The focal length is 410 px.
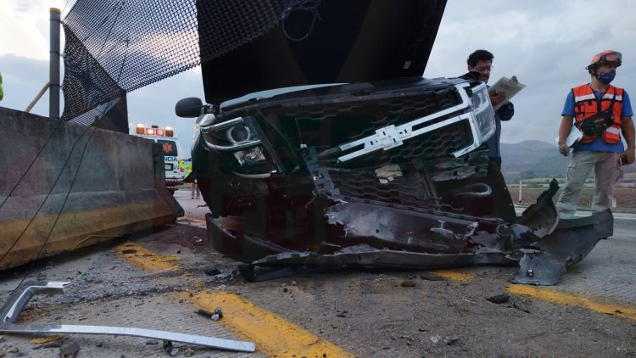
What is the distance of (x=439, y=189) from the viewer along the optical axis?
124 inches

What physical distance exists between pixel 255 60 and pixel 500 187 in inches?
103

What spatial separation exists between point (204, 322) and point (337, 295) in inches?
31.0

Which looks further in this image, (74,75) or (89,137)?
(74,75)

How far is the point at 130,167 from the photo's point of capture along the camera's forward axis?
473cm

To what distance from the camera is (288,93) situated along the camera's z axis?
10.5 feet

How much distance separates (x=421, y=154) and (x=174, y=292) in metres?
1.96

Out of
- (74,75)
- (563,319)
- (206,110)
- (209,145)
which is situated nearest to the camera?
(563,319)

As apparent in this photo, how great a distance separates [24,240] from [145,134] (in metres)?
9.80

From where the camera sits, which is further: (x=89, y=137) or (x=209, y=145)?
(x=89, y=137)

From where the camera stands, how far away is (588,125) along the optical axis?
3.86 m

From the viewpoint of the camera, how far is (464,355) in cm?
168

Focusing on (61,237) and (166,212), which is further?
(166,212)

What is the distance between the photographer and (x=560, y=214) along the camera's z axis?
4.18 metres

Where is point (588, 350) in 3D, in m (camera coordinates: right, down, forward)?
(1.12, 0.71, 1.71)

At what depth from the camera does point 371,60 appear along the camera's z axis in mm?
4398

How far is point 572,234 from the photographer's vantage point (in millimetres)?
3125

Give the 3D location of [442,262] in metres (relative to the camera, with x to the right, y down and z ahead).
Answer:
(0.85, 0.57, 2.83)

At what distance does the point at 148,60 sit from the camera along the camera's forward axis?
389 centimetres

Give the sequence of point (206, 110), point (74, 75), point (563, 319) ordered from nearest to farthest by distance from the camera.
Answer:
point (563, 319)
point (206, 110)
point (74, 75)

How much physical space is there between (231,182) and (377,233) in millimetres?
1314

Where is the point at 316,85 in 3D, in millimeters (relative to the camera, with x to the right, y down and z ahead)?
(-11, -798, 3502)

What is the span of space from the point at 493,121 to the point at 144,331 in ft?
9.29
